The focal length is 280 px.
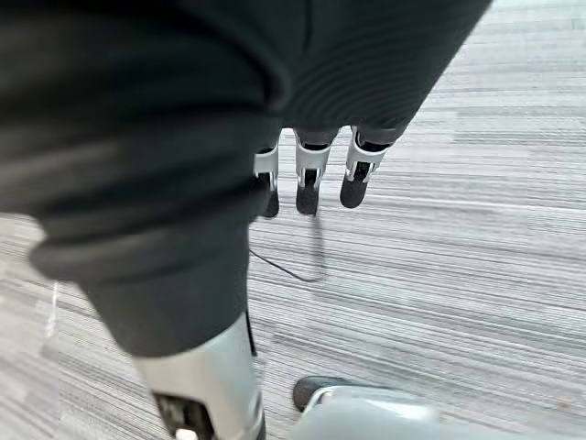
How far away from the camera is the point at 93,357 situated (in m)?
0.692

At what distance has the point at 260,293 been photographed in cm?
61.1

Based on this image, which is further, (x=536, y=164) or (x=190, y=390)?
(x=536, y=164)

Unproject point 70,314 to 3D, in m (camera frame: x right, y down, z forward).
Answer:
(-0.597, 0.231, 0.763)

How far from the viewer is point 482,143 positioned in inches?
22.75

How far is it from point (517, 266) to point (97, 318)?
0.952 metres

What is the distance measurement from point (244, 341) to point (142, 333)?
24 mm

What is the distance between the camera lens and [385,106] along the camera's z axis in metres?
0.076

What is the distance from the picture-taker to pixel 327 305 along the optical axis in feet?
1.832

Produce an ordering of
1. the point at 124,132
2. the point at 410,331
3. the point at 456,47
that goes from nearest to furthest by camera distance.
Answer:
the point at 124,132, the point at 456,47, the point at 410,331

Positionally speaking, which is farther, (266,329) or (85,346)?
(85,346)

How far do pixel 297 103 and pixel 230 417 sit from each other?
0.076m

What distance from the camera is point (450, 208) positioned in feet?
1.819

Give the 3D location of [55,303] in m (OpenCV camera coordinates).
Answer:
(-0.664, 0.209, 0.795)

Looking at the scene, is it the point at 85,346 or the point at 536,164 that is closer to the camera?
the point at 536,164

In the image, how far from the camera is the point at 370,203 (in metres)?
0.600

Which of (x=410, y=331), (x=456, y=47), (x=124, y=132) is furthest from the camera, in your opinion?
(x=410, y=331)

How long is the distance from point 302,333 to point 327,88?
54.8 centimetres

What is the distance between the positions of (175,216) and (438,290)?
56.7cm

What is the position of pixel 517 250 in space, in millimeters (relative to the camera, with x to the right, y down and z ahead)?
(416, 35, 499)

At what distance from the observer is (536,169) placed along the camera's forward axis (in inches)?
20.97

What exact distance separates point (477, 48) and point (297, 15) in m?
0.842

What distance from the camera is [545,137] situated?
1.791ft
